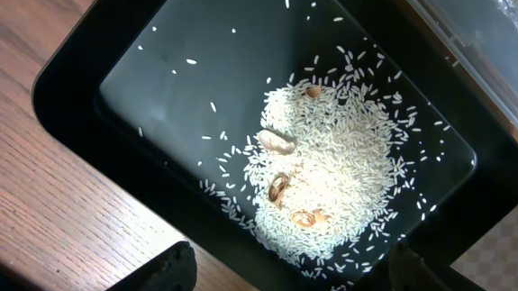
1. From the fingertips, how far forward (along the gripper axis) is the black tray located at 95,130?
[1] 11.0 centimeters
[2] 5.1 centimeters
1
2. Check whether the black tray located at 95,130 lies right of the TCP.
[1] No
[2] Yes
1
